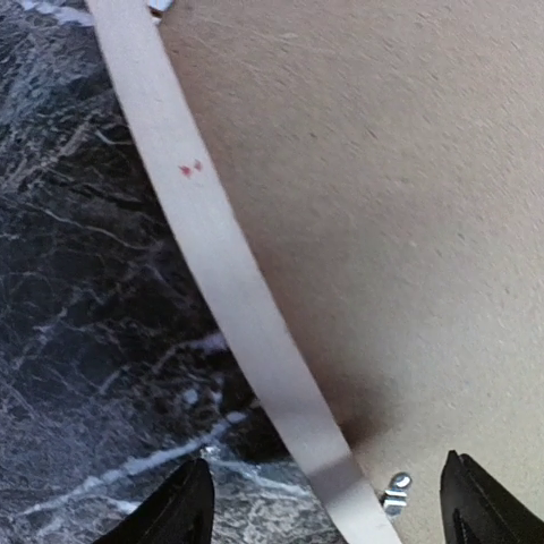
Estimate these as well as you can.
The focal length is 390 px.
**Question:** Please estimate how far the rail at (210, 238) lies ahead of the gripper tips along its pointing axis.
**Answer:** About 22 mm

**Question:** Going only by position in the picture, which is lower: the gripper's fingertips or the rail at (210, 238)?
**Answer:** The gripper's fingertips

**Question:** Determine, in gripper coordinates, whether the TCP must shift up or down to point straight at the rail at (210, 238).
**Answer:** Up

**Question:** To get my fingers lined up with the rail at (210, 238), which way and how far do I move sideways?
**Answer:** 28 mm left

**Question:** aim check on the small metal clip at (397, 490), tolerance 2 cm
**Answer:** Nope

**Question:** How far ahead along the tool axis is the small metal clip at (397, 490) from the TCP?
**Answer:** About 16 mm

